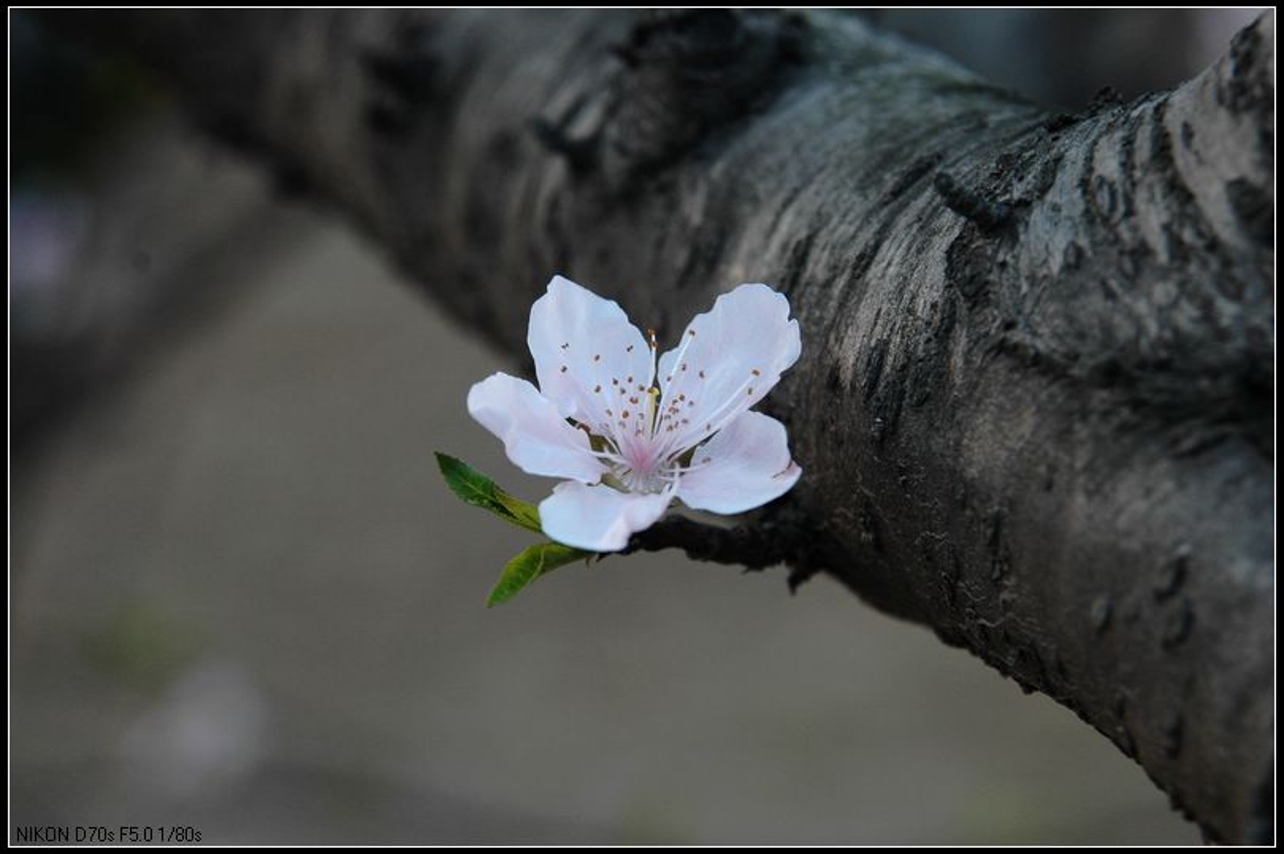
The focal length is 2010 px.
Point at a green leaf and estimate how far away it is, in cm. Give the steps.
Position in the image: (533, 568)
Opposite edges: (487, 599), (592, 552)
Size in the image = √((592 − 487)² + (599 − 552)²) = 115 px
Real size ≈ 1.2 cm
Depth = focal length × real size / size in the image = 2010 × 1.2 / 115 = 21.0 cm
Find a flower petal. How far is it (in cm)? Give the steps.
Position in the image: (725, 363)
Opposite edges: (661, 438), (783, 295)
Size in the image = √((783 − 661)² + (438 − 295)²) = 188 px
Real size ≈ 2.0 cm
Depth = focal length × real size / size in the image = 2010 × 2.0 / 188 = 21.4 cm
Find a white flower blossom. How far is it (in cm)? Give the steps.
Position in the image: (645, 412)
Opposite edges: (487, 428), (798, 355)
Size in the image = √((798 − 487)² + (428 − 355)²) = 319 px
Real size ≈ 3.4 cm
Depth = focal length × real size / size in the image = 2010 × 3.4 / 319 = 21.4 cm
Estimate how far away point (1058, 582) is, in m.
0.190
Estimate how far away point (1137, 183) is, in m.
0.193
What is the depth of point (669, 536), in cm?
20.6
